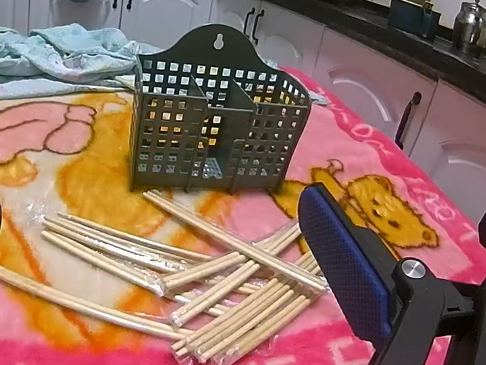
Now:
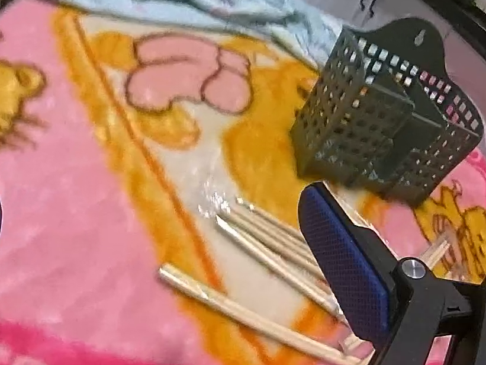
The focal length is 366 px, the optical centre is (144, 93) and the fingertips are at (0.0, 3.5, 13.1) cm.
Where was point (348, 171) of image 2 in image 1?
[179, 176]
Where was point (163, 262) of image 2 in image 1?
out of view
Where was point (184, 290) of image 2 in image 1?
[10, 282]
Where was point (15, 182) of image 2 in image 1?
out of view
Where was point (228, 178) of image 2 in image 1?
[58, 200]
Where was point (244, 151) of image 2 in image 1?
[77, 179]
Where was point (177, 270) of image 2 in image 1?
[3, 267]
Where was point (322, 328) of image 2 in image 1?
[151, 307]
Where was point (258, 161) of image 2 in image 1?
[89, 184]
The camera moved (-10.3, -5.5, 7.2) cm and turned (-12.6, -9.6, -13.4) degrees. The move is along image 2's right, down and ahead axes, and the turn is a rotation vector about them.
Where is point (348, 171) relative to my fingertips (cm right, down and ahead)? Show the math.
Match in image 1: (179, 176)
Lens distortion: too large to triangulate
Depth by eye ≈ 29.5 cm
Right of the camera ≈ 18.8 cm
Down from the camera ≈ 7.2 cm
Offset = (right, down, depth) - fingertips = (18.8, 7.2, 29.5) - (0.0, 3.5, 13.1) = (18.8, 3.7, 16.4) cm
Between the fingers? no
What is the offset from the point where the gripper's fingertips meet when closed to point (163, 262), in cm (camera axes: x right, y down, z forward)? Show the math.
Match in image 1: out of view, so can't triangulate
Depth by eye ≈ 20.9 cm
Right of the camera ≈ 1.1 cm
Down from the camera ≈ 10.5 cm
Offset = (right, down, depth) - fingertips = (1.1, 10.5, 20.9) - (0.0, 3.5, 13.1) = (1.1, 7.0, 7.8) cm
Between the fingers? no
